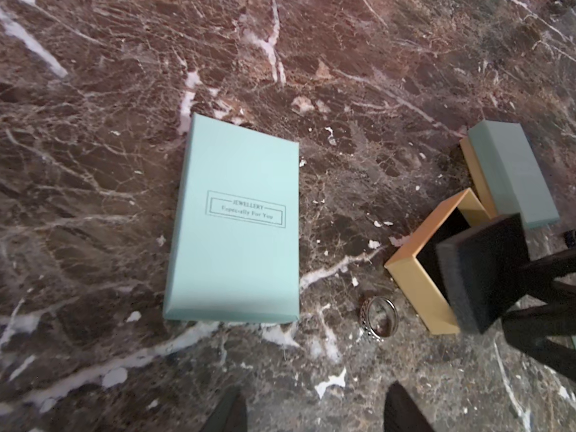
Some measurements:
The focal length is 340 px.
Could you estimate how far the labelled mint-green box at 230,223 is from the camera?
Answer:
About 0.137 m.
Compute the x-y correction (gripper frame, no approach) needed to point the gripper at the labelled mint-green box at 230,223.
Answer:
Left by 0.034 m; up by 0.022 m.
